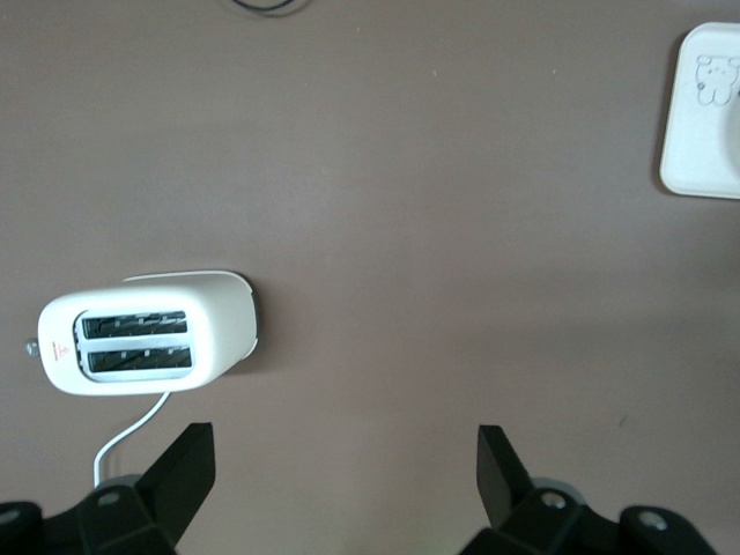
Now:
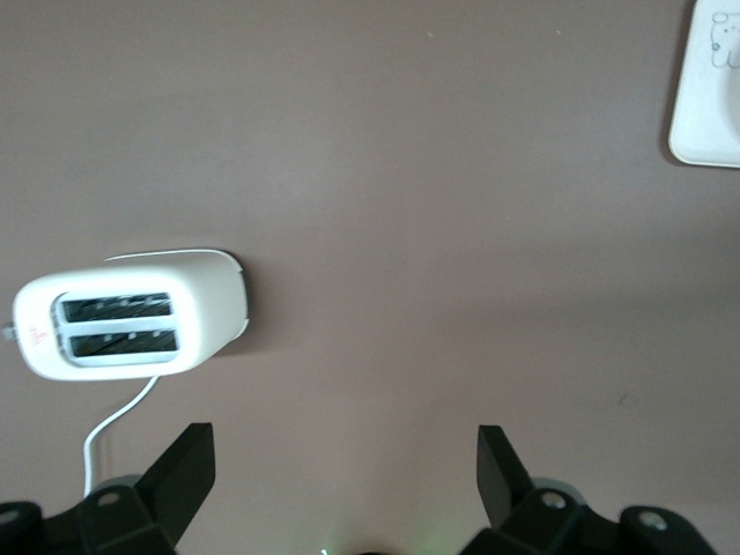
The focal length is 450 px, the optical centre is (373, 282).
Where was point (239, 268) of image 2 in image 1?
[250, 290]
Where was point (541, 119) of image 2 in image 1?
[538, 151]
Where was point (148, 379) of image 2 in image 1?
[160, 395]
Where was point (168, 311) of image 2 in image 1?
[184, 329]
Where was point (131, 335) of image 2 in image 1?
[146, 352]
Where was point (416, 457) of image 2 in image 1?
[419, 476]
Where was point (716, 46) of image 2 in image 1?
[701, 86]
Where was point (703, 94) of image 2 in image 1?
[691, 129]
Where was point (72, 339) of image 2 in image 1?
[90, 355]
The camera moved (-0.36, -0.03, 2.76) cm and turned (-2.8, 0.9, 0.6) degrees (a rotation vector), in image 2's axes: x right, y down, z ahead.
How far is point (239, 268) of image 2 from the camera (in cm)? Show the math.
Match in image 1: (250, 290)
Lens distortion: small
Corrected for the turn = (250, 290) rotated by (2.8, -0.9, -0.6) degrees = (242, 269)
Shift in x = 242 - 239 = 3 px, too small to triangulate
Depth ≈ 63.9 cm
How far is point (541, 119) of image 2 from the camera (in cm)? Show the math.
Match in image 1: (538, 151)
Lens distortion: small
Corrected for the turn = (538, 151) rotated by (2.8, -0.9, -0.6) degrees = (531, 126)
Shift in x = 531 - 541 = -10 px
Pixels from centre = 531 - 373 = 158 px
Depth = (focal length · move right - pixels from centre · move ahead) / shift = (450 · (-0.36) - 158 · 2.76) / (-10) = (-162 - 436.08) / (-10) = -598.08 / (-10) = 59.8 cm
